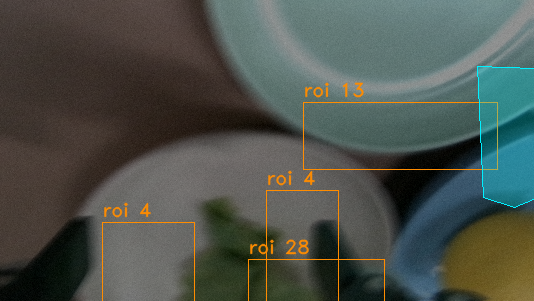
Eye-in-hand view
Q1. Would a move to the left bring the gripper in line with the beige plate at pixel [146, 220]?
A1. Yes.

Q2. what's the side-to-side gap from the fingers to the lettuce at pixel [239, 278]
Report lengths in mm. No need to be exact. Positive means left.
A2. -18

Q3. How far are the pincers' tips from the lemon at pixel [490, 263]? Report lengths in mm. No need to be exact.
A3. 184

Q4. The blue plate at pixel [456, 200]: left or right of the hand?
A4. right

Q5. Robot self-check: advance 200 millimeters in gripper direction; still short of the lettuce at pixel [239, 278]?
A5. No.

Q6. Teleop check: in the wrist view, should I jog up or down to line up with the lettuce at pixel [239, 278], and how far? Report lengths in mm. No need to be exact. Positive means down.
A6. +56

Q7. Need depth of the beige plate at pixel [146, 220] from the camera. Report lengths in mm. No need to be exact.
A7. 229

